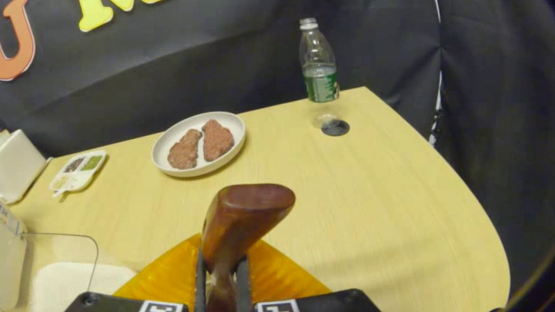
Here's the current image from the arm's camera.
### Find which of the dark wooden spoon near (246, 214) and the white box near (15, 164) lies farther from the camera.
the white box

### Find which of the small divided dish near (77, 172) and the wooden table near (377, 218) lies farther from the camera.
the small divided dish

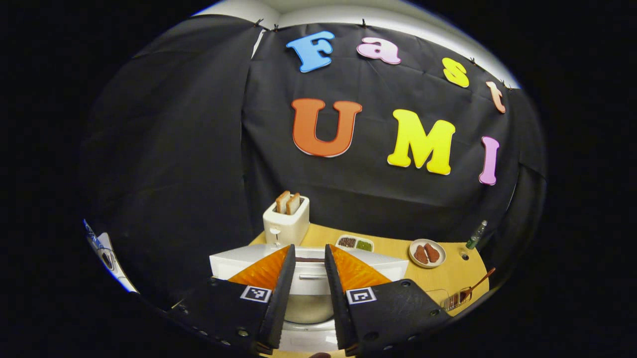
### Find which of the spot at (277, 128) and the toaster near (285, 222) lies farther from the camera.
the spot at (277, 128)

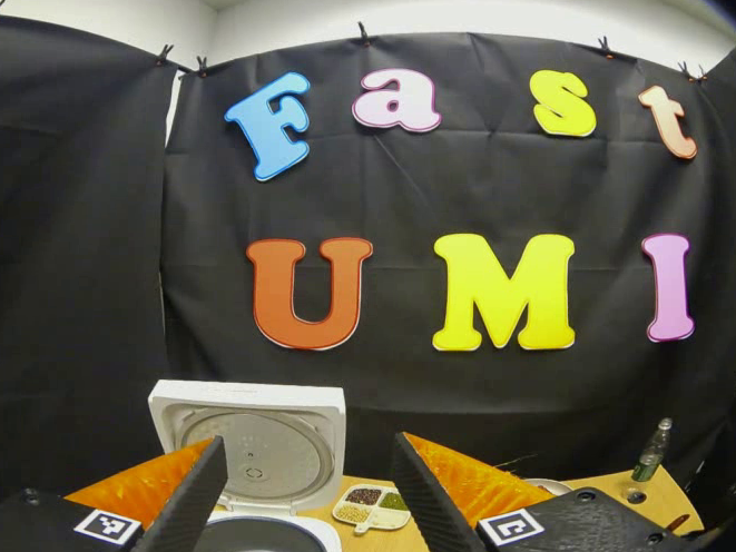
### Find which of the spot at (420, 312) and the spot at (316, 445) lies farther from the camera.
the spot at (420, 312)

